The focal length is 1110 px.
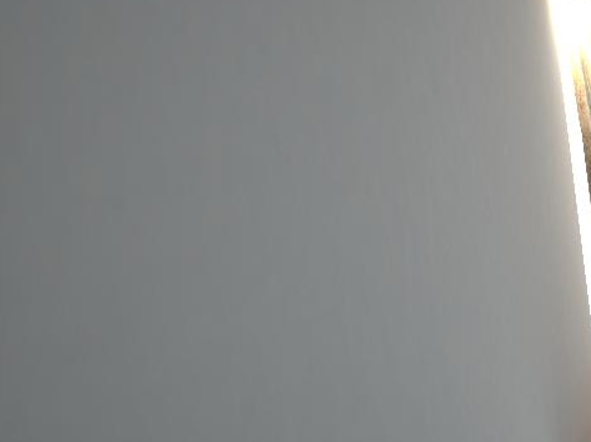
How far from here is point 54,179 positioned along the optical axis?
2031 mm

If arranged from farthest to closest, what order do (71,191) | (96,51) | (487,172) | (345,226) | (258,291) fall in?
1. (487,172)
2. (345,226)
3. (258,291)
4. (96,51)
5. (71,191)

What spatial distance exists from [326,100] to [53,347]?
5.83 ft

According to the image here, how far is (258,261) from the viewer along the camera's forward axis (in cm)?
286

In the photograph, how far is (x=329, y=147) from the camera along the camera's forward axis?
352cm

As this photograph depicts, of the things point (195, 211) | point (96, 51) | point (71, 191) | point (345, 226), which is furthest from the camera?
point (345, 226)

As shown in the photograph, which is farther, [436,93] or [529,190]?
[529,190]

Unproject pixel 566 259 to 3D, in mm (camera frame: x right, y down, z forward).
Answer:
(2280, 323, 9160)

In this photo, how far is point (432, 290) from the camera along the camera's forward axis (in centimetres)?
458

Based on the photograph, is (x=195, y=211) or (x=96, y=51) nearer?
(x=96, y=51)

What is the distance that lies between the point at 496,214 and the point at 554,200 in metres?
2.79

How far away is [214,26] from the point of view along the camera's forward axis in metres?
2.78

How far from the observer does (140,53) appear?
240cm

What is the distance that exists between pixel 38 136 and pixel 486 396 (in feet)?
12.3

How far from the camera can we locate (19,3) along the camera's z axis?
6.55 ft

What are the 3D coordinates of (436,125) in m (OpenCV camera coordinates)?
(0.65, -0.44, 5.04)

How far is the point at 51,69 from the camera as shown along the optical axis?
6.78 ft

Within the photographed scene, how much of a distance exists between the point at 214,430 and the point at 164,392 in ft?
0.79

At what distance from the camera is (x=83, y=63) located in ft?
7.13

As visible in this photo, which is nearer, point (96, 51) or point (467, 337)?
point (96, 51)

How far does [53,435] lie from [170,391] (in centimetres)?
43

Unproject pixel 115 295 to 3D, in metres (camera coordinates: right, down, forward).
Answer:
(-0.34, 0.14, 2.18)

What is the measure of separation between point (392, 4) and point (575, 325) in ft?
17.5
